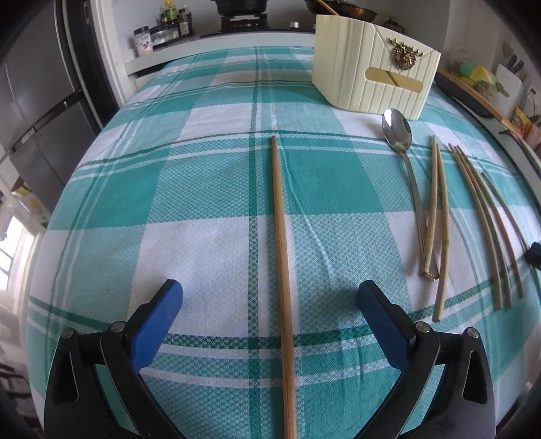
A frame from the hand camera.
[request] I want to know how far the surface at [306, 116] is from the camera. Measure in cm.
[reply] 21.4 centimeters
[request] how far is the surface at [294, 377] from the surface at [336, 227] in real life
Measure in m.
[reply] 0.096 meters
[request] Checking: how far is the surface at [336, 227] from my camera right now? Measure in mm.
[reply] 134 millimeters
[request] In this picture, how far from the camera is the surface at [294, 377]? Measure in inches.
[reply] 3.3 inches
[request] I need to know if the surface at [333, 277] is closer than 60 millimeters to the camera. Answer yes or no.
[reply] No
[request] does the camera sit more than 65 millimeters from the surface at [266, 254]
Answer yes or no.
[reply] Yes
